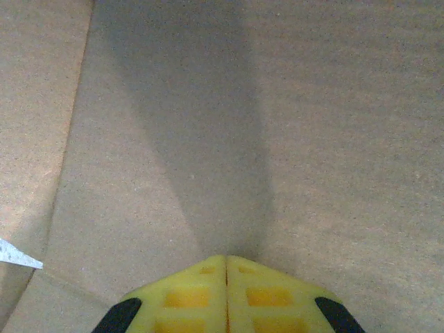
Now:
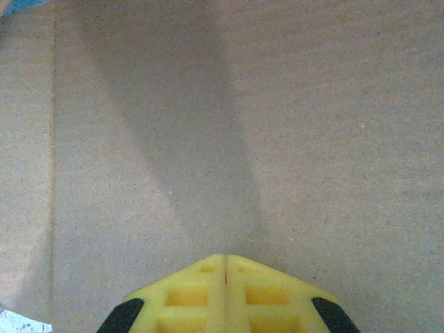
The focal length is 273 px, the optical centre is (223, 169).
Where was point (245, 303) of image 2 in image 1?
on the gripper
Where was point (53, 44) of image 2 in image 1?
out of view
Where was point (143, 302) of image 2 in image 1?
on the gripper
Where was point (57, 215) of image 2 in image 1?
out of view
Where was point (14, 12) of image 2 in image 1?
out of view
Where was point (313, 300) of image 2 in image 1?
on the gripper
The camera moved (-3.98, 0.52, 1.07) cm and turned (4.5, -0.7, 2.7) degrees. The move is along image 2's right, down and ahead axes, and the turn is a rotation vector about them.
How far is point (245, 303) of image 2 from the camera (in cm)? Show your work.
Match in image 1: it moves with the camera, so can't triangulate
Estimated depth ~ 6.1 cm
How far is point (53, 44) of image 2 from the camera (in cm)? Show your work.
Match in image 1: out of view, so can't triangulate
Estimated depth ~ 13.5 cm
